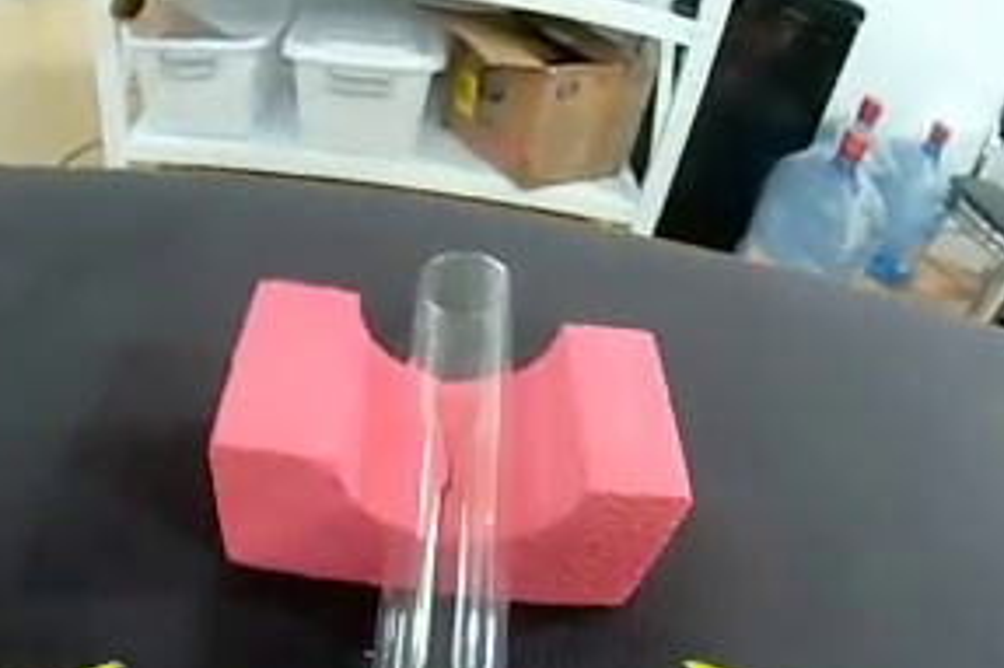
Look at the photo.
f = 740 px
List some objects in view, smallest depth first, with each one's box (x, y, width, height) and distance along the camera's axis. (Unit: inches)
pink foam block: [210, 280, 483, 325], 4.6 in
large blue water bottle: [742, 122, 143, 158], 49.3 in
brown cardboard box: [441, 10, 210, 179], 50.1 in
white plastic bin: [283, 7, 161, 150], 50.7 in
large blue water bottle: [871, 122, 81, 165], 59.2 in

